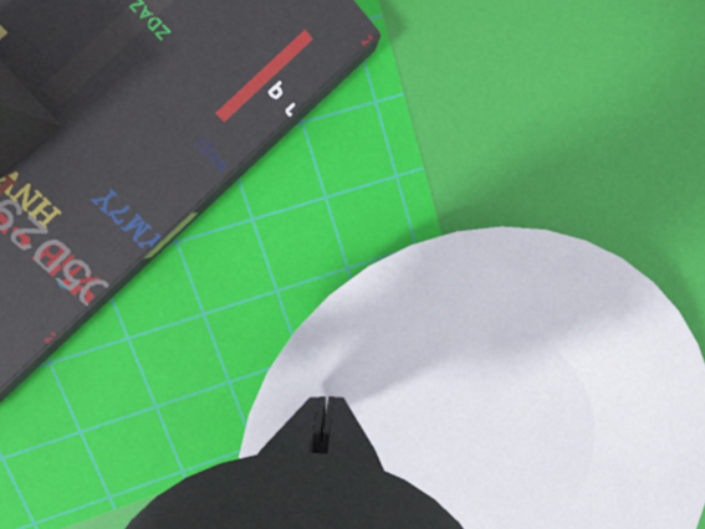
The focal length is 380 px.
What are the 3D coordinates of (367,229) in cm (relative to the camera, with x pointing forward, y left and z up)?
(15.5, -0.7, 1.5)

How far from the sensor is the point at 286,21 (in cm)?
12.9

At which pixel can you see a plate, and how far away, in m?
[516,391], 0.167 m

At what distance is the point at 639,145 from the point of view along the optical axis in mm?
163

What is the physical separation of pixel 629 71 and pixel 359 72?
0.12 m

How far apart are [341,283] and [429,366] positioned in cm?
5.2

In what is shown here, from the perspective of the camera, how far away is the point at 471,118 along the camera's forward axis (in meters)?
0.15

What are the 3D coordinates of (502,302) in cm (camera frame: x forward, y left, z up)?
(15.6, -6.3, -1.6)

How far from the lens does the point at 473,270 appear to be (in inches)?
5.75

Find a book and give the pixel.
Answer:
[133, 127]

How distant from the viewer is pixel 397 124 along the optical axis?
15.1 cm

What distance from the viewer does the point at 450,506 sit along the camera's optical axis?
0.17m

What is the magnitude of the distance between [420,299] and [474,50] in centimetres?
10.4

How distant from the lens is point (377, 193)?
0.15m

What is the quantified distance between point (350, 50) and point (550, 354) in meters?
0.15

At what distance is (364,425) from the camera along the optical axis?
162 millimetres
